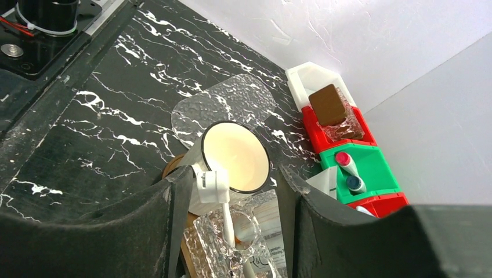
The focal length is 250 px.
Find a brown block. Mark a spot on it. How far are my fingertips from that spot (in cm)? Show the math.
Where the fingertips would meet: at (233, 171), depth ~ 14.9 cm
Brown block: at (326, 104), depth ~ 52.6 cm
Forward = object depth - fingertip depth = 52.6 - 14.9 = 37.7 cm
Right of the fingertips ~ 17.6 cm
Down from the fingertips ~ -9.5 cm
Total distance = sqrt(forward**2 + right**2 + down**2) = sqrt(37.7**2 + 17.6**2 + (-9.5)**2) = 42.7 cm
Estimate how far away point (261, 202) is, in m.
0.28
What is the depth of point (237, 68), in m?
0.58
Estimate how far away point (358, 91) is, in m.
0.78
